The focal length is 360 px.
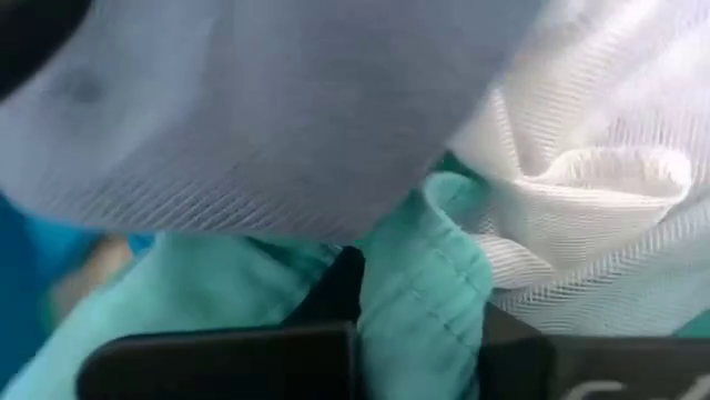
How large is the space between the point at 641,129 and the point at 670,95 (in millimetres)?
13

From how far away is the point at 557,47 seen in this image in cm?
10.0

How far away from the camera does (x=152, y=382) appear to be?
0.119 feet

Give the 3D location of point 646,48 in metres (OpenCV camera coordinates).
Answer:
(0.084, -0.045, 0.104)

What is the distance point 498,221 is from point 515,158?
1.9 centimetres

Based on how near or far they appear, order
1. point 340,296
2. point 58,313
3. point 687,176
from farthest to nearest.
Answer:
point 58,313 → point 687,176 → point 340,296

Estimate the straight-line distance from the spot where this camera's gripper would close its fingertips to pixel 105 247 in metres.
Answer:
0.101

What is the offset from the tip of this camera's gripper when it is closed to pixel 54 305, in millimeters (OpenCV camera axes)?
(-119, 17, 18)

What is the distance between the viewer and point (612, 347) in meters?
0.036

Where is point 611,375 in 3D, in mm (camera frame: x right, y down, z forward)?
(27, 18, 37)

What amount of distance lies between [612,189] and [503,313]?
0.204 ft

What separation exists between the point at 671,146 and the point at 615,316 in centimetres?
5.2

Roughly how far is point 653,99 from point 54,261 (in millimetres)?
204

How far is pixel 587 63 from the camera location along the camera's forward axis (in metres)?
0.102

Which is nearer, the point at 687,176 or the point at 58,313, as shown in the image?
the point at 687,176

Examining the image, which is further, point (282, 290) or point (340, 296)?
point (282, 290)

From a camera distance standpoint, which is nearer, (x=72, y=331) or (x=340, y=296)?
(x=340, y=296)

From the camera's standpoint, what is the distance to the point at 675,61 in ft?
0.341

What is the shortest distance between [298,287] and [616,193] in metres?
0.094

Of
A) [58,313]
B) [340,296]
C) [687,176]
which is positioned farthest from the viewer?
[58,313]

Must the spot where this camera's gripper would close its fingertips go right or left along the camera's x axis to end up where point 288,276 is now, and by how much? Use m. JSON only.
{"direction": "left", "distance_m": 0.031}

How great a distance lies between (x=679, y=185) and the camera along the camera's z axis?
97mm

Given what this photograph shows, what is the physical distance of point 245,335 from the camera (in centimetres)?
3.6

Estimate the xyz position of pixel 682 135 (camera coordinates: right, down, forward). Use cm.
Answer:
(9.3, -2.0, 10.1)

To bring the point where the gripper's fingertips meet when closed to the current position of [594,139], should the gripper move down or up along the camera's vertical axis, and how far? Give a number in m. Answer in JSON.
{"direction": "up", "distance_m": 0.038}

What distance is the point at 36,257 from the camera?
5.10 inches

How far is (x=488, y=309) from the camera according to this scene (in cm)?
6.8
